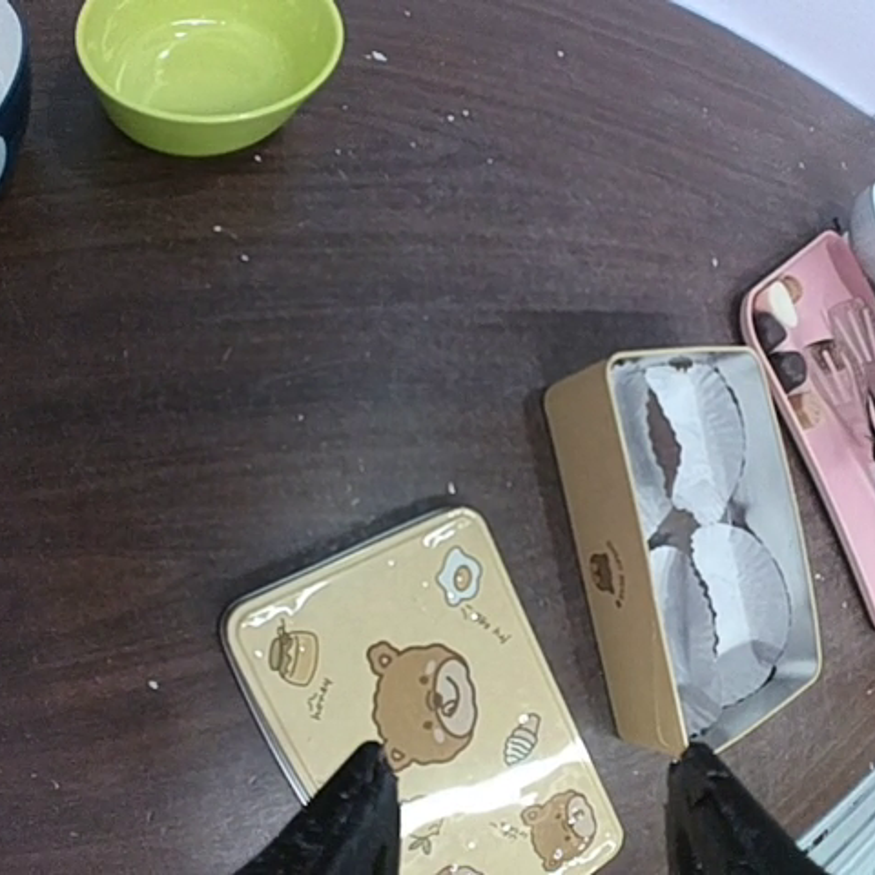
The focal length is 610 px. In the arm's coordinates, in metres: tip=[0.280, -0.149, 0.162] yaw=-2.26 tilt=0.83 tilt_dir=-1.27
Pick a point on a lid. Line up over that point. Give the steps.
Lid: at (396, 642)
Going straight down, the gripper lands at: (338, 676)
Offset right in the image: about 0.023 m
Offset up in the image: about 0.013 m
Image right, in the arm's axes = (cos(yaw), sin(yaw)) = (cos(-2.26), sin(-2.26)) = (-0.636, -0.772)
Image up, in the arm's axes = (-sin(yaw), cos(yaw)) = (0.772, -0.636)
Move = offset right * image right + offset up * image up = 0.023 * (-0.636, -0.772) + 0.013 * (0.772, -0.636) = (-0.005, -0.026) m
Goal = tip + move = (0.280, -0.149) + (-0.005, -0.026) = (0.275, -0.175) m
Distance to move = sqrt((-0.005)^2 + (-0.026)^2) = 0.026 m
Lined up before the move (within 0.02 m)? 0.026 >= 0.02, so no
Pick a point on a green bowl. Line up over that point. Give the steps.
Green bowl: at (197, 77)
Going straight down, the gripper lands at: (338, 676)
Offset right in the image: about -0.100 m
Offset up in the image: about 0.250 m
Image right, in the arm's axes = (cos(yaw), sin(yaw)) = (cos(-2.26), sin(-2.26)) = (-0.636, -0.772)
Image up, in the arm's axes = (-sin(yaw), cos(yaw)) = (0.772, -0.636)
Move = offset right * image right + offset up * image up = -0.100 * (-0.636, -0.772) + 0.250 * (0.772, -0.636) = (0.257, -0.082) m
Goal = tip + move = (0.280, -0.149) + (0.257, -0.082) = (0.537, -0.231) m
Distance to move = sqrt(0.257^2 + (-0.082)^2) = 0.270 m
Lined up before the move (within 0.02 m)? 0.270 >= 0.02, so no
